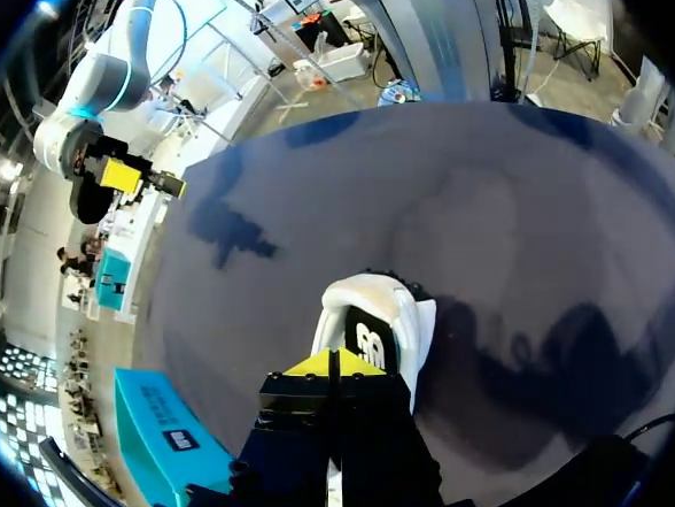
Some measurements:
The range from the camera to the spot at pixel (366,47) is 159 cm.
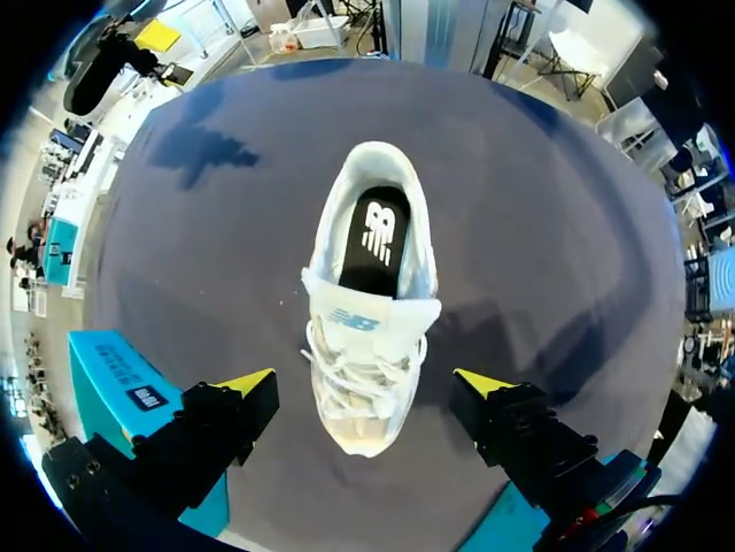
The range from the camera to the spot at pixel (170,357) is 28 cm.
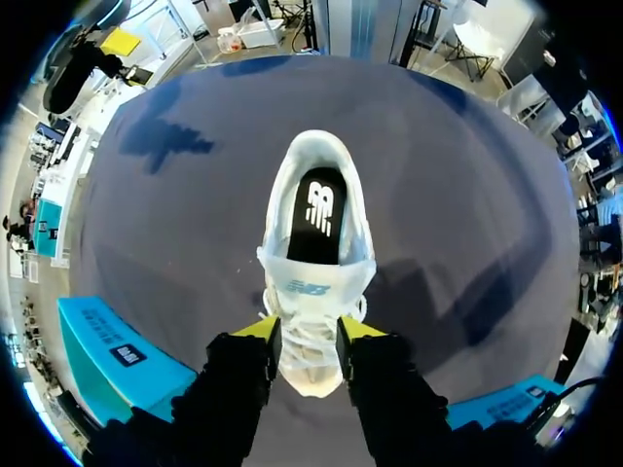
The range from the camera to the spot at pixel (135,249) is 29 cm.
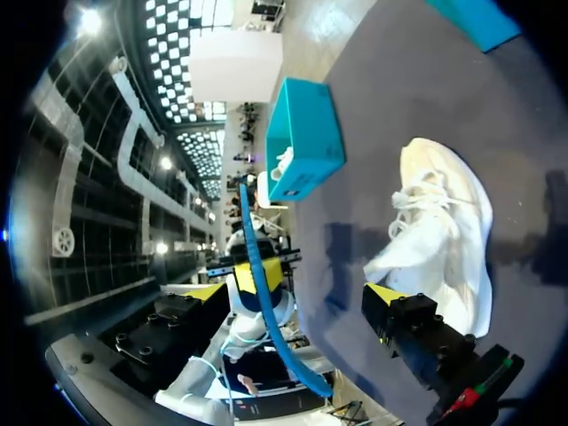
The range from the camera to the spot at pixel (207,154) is 695 cm.
